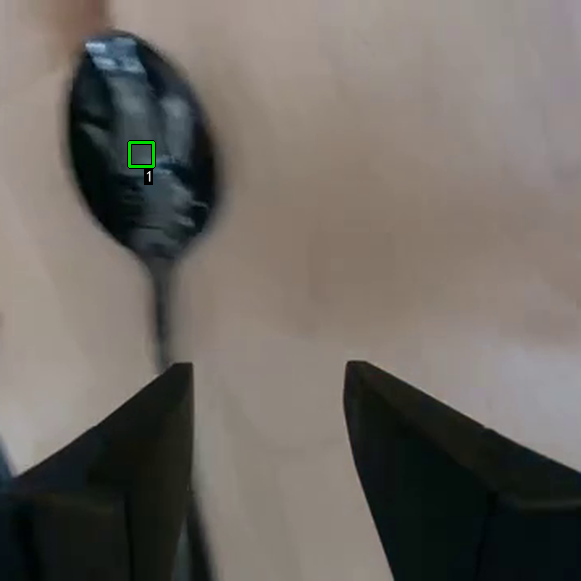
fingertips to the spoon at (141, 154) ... 6 centimeters
